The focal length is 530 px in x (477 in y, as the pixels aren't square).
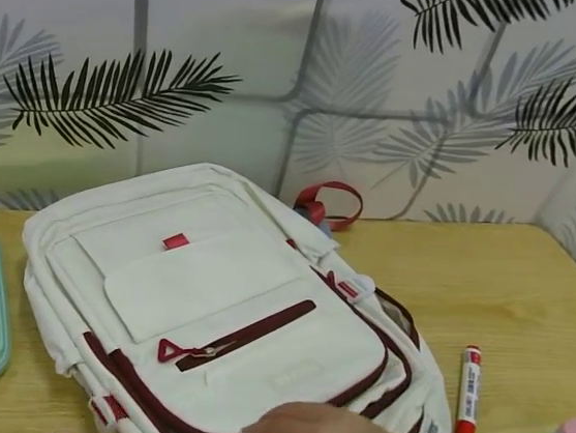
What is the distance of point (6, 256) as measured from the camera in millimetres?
604

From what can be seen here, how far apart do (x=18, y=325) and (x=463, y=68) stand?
1.932 feet

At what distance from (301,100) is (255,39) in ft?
0.339

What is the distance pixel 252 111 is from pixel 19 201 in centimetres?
34.4

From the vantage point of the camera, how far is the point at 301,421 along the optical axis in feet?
1.084

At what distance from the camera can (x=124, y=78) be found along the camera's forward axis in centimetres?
58.1

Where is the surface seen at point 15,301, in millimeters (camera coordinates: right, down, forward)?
(-303, 106, 557)

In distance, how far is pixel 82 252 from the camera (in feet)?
1.750

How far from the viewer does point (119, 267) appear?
526 millimetres

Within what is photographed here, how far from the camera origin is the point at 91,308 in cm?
48.5

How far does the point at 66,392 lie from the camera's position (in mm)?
487

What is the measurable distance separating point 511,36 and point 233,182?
35.6cm

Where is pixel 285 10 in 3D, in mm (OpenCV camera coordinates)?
(-4, -246, 580)

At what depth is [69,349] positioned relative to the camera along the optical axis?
461mm

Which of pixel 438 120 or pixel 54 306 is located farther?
pixel 438 120

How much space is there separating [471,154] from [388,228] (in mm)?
160

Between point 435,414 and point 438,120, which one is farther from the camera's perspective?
point 438,120

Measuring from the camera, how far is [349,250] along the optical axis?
0.773 meters

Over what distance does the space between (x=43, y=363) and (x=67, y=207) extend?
192 millimetres

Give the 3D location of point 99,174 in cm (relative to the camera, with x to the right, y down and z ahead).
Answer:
(-25.4, -6.2, 69.1)
